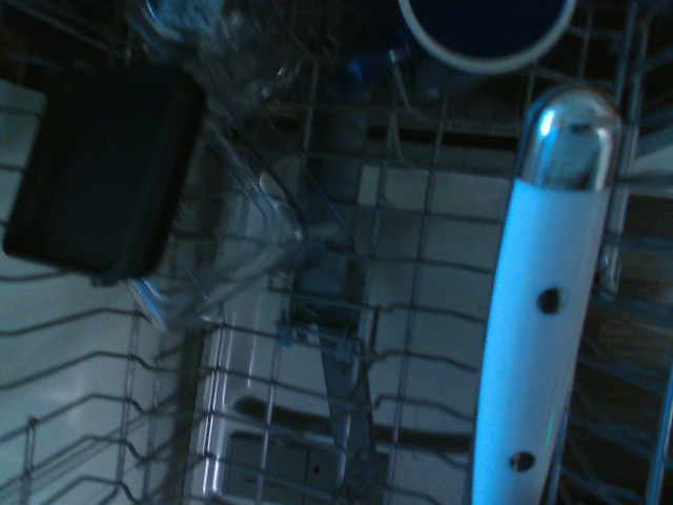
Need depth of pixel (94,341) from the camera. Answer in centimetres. Pixel (94,341) sits about 48.6 cm away.
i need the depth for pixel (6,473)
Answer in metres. It's 0.427 m away.
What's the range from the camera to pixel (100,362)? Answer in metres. 0.496 m or so.
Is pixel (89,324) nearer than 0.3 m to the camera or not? no
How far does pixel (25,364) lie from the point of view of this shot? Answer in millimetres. 423 mm.
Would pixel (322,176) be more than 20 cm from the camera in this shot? yes
